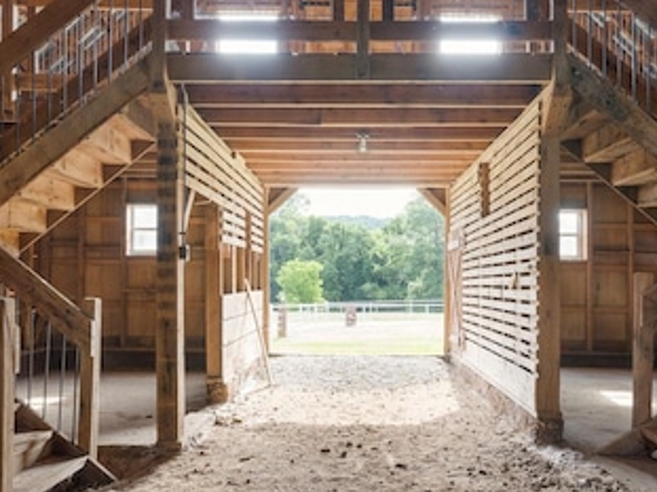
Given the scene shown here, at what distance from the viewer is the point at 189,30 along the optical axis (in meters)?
4.98

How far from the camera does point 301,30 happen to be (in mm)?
4915

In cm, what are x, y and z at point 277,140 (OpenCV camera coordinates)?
(-62, -133, 784)

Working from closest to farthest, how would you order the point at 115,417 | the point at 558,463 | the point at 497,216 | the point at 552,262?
the point at 558,463, the point at 552,262, the point at 115,417, the point at 497,216

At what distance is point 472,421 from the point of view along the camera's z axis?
6.42 meters

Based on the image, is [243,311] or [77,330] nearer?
[77,330]

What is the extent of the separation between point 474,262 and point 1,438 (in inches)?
274

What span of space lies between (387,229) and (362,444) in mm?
35388

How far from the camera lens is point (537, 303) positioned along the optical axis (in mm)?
5380

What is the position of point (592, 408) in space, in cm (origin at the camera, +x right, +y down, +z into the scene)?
(297, 182, 661)

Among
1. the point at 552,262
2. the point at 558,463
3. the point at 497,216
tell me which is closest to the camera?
the point at 558,463

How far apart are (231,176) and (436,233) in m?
34.9

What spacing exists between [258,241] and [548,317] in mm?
6547

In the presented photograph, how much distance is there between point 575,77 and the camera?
4.80 m

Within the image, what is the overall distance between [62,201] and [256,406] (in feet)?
10.2

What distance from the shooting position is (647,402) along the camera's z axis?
15.0 feet

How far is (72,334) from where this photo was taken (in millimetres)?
4616

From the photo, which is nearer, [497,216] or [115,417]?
[115,417]

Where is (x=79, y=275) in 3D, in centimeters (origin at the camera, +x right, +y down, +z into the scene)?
(-448, 55, 1137)

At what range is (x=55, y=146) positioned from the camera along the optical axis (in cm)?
494

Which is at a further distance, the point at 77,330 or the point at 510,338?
the point at 510,338

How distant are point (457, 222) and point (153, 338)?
5737 mm

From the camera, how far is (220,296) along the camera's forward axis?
7019mm
